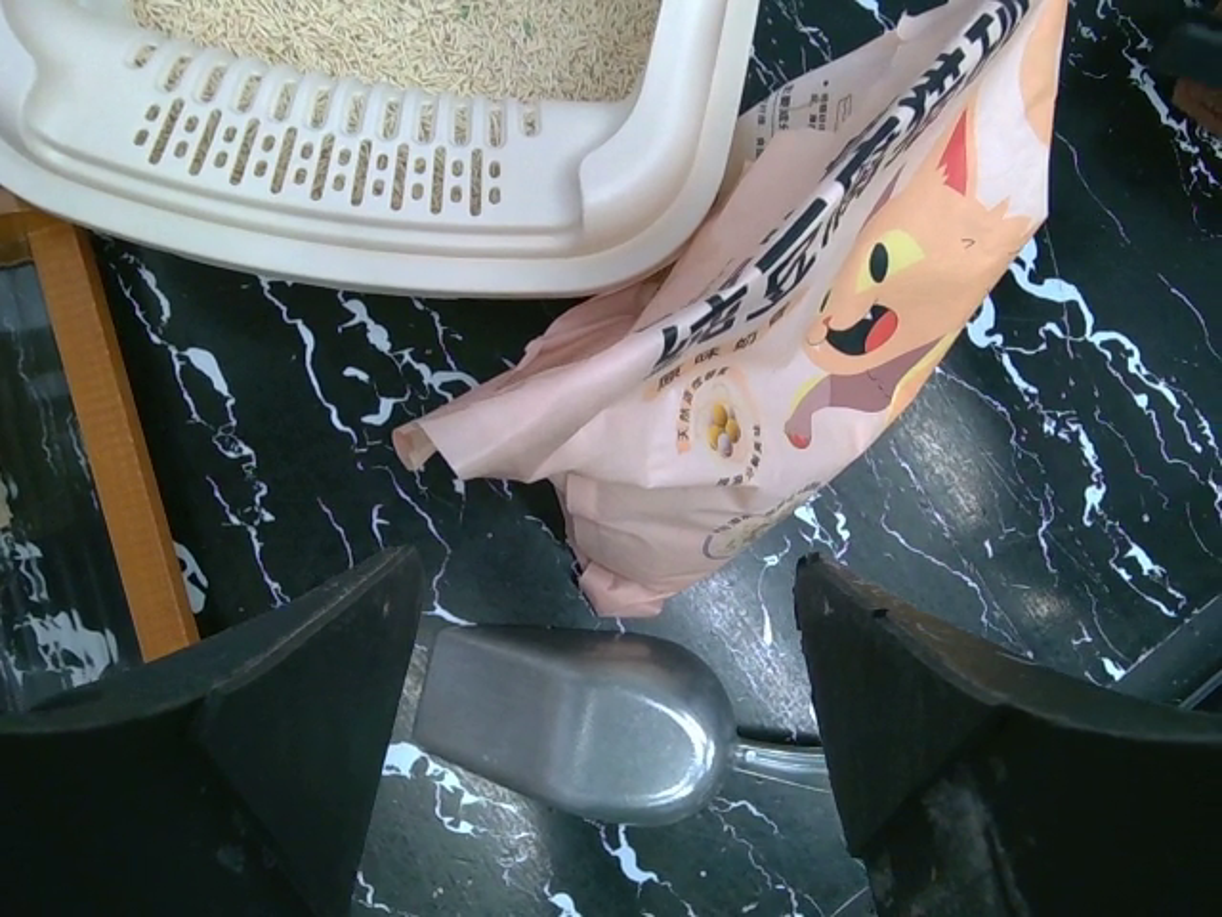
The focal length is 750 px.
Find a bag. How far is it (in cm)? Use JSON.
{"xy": [694, 400], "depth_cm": 21.8}
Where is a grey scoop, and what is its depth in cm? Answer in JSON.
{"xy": [608, 726], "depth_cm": 29.6}
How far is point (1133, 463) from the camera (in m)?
0.372
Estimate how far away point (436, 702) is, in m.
0.319
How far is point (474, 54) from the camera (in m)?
0.342
